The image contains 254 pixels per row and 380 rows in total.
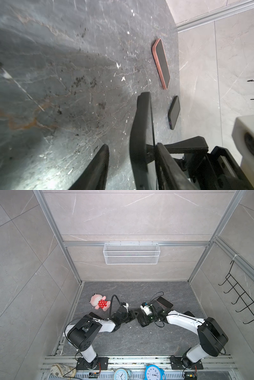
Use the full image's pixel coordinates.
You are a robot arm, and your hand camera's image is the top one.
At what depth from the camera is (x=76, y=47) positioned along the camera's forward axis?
129 mm

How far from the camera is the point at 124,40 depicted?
201mm

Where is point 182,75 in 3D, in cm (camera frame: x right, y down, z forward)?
(34.1, -11.3, 64.5)

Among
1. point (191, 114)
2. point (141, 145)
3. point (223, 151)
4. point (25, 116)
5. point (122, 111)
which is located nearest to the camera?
point (141, 145)

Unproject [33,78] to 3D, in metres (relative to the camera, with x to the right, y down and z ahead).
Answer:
(-0.081, -0.014, 0.098)

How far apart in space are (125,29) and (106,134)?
179mm

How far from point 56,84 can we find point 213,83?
69.2cm

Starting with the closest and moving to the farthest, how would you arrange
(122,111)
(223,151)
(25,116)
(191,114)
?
(25,116)
(223,151)
(122,111)
(191,114)

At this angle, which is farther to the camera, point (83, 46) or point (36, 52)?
point (83, 46)

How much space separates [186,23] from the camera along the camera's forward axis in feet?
1.975

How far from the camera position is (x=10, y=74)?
0.087 m

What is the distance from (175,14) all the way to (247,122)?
649 mm

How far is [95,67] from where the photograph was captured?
0.148 meters

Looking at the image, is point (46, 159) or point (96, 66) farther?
point (96, 66)

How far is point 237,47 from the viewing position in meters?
0.492

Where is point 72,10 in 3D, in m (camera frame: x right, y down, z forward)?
(-0.063, -0.092, 0.125)

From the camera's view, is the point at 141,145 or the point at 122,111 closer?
the point at 141,145

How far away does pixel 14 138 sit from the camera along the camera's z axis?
89 millimetres

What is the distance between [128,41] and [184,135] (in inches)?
24.82

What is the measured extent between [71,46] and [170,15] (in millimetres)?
546

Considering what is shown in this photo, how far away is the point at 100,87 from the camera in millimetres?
154

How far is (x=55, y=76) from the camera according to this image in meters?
0.111

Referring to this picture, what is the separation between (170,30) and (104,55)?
17.11 inches
